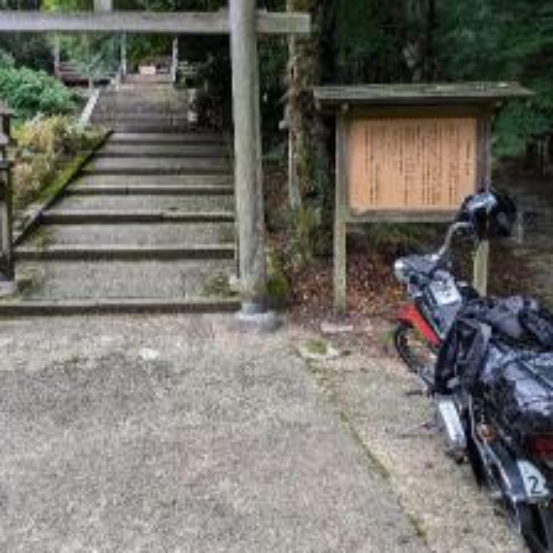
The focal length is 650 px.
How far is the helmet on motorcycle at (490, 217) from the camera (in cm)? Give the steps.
Endpoints: (455, 216), (518, 216)
Real size ≈ 31.7 cm
Apparent size = 518 - 455 = 63 px
Depth = focal length × real size / apparent size = 650 × 31.7 / 63 = 327.1 cm
